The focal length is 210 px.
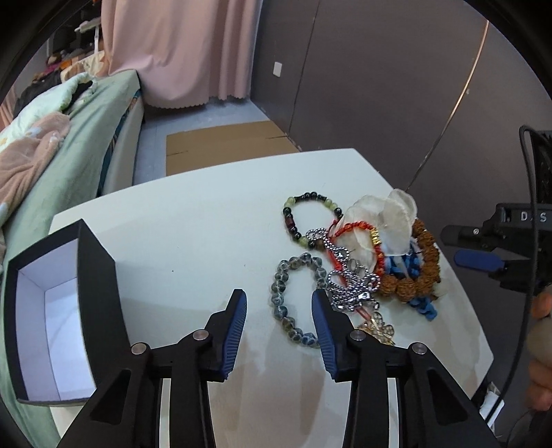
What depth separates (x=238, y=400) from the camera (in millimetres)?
108

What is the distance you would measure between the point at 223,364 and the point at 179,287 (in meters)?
0.10

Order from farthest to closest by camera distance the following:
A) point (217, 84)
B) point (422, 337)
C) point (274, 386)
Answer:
1. point (217, 84)
2. point (422, 337)
3. point (274, 386)

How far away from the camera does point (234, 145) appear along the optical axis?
1.02 meters

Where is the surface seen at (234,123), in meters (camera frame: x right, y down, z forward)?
(-0.270, -0.725, 1.166)

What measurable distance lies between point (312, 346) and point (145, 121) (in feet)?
5.39

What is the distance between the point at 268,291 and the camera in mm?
157

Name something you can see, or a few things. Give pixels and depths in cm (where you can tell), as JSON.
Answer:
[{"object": "black box", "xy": [96, 275], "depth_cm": 10.0}, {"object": "silver chain", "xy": [348, 286]}, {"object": "gold butterfly", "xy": [380, 331], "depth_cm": 14.5}, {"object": "green-and-black bead bracelet", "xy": [288, 220]}, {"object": "bed", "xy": [86, 138]}, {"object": "brown seed bracelet", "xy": [428, 254]}]

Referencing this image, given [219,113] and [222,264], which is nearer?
[222,264]

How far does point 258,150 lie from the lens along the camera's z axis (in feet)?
3.33

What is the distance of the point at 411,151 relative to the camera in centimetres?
49.7

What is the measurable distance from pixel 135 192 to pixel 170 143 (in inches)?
40.21

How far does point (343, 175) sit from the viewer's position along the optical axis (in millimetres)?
249

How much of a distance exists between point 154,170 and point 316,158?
0.89 meters

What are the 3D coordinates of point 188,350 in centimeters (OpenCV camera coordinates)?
(-3.2, 4.0, 6.5)

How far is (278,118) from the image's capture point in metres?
1.14

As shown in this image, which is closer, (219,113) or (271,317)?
(271,317)

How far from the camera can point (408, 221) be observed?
0.469 feet
